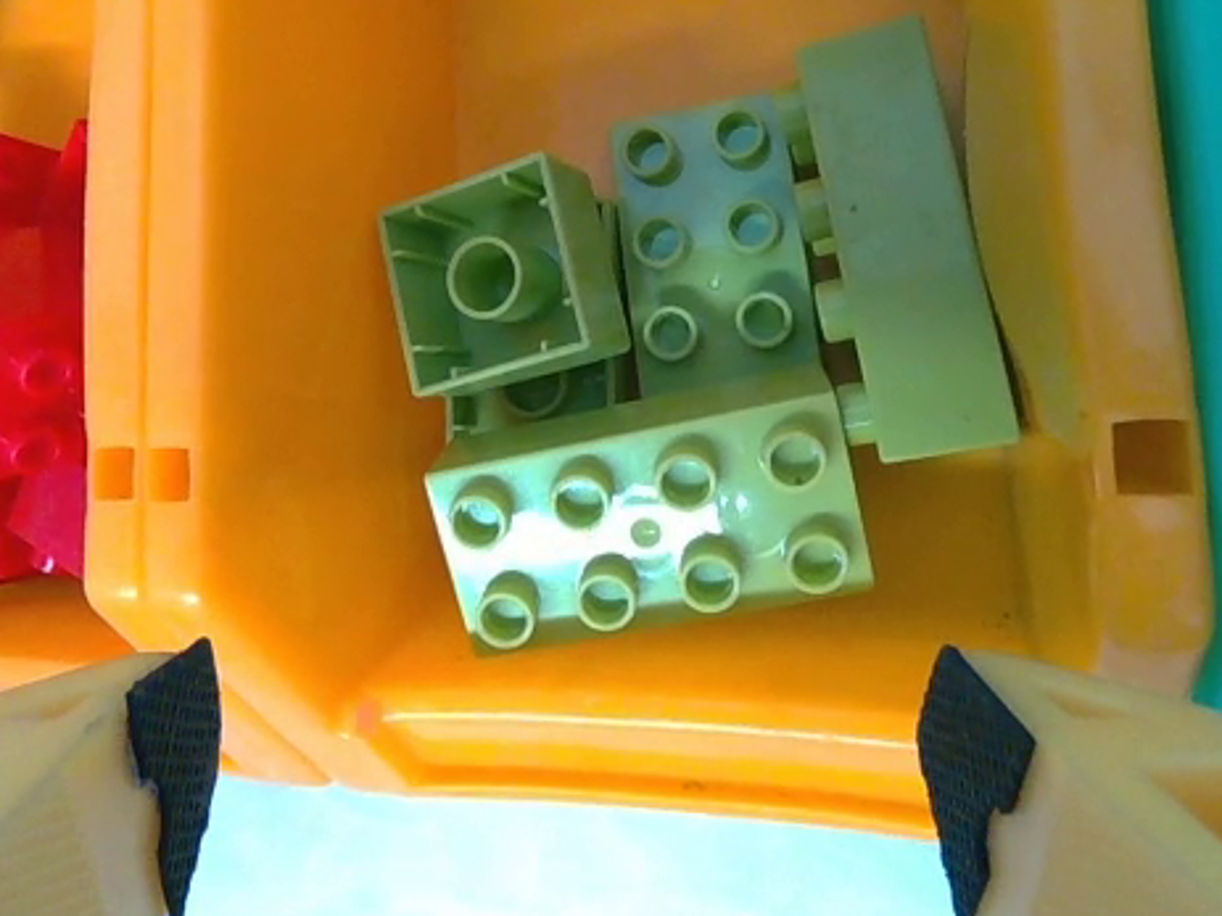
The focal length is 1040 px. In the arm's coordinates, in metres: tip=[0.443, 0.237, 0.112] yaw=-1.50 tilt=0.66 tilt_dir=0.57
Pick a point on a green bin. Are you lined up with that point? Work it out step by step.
Green bin: at (1218, 199)
Going straight down, the gripper lands at: (715, 598)
Offset right in the image ≈ 0.058 m
Offset up in the image ≈ 0.046 m
Image right, in the arm's axes = (cos(yaw), sin(yaw)) = (cos(-1.50), sin(-1.50)) = (0.071, -0.997)
Image up, in the arm's axes = (-sin(yaw), cos(yaw)) = (0.997, 0.071)
Move = offset right * image right + offset up * image up = 0.058 * (0.071, -0.997) + 0.046 * (0.997, 0.071) = (0.050, -0.055) m
Goal = tip + move = (0.443, 0.237) + (0.050, -0.055) = (0.493, 0.182) m
Distance to move = sqrt(0.050^2 + (-0.055)^2) = 0.074 m
Lined up (within 0.02 m)? 0.074 >= 0.02, so no
